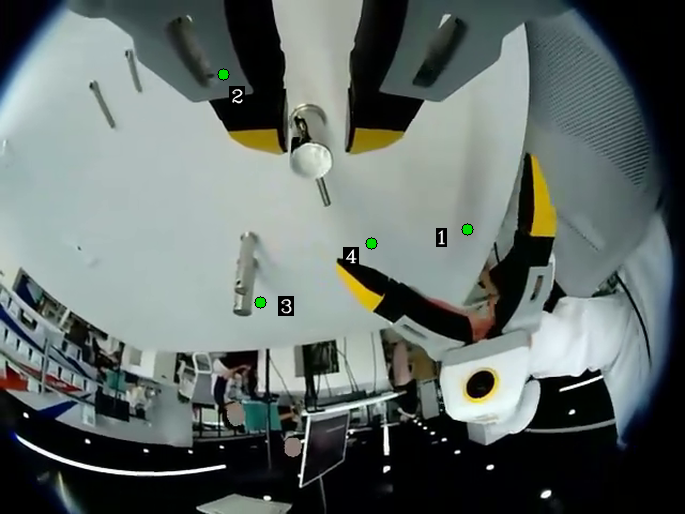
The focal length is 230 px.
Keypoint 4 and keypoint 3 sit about 19.4 cm from each other.
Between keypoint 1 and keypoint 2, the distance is 28.4 cm.
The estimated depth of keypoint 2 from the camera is 4.4 cm.
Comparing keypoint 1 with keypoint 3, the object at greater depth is keypoint 3.
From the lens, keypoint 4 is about 24.8 cm away.
